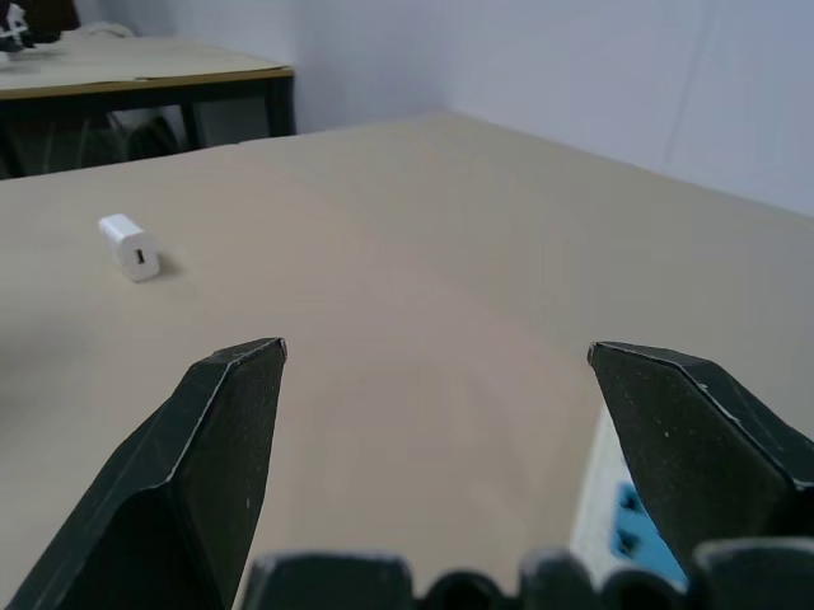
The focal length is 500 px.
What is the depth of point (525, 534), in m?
0.202
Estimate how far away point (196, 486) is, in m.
0.061
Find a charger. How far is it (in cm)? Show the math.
Pixel: (129, 244)
Opposite edges: (114, 255), (149, 236)
Span in pixels = sqrt((149 - 114)^2 + (255 - 236)^2) = 40 px
Real span ≈ 2.9 cm
Distance from the camera = focal length * real span / span in pixels = 500 * 2.9 / 40 = 36.2 cm
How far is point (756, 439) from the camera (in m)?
0.062
